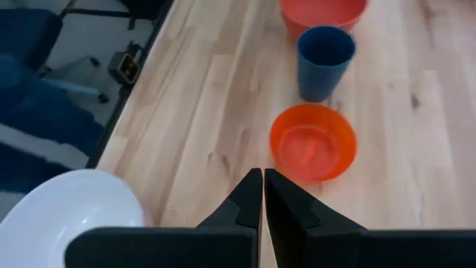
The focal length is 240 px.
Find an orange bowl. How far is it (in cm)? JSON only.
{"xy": [313, 142], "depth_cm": 37.7}
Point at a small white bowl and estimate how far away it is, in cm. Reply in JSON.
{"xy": [85, 200], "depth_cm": 31.8}
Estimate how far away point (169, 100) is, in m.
0.44
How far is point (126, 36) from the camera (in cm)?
198.0
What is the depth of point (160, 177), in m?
0.38
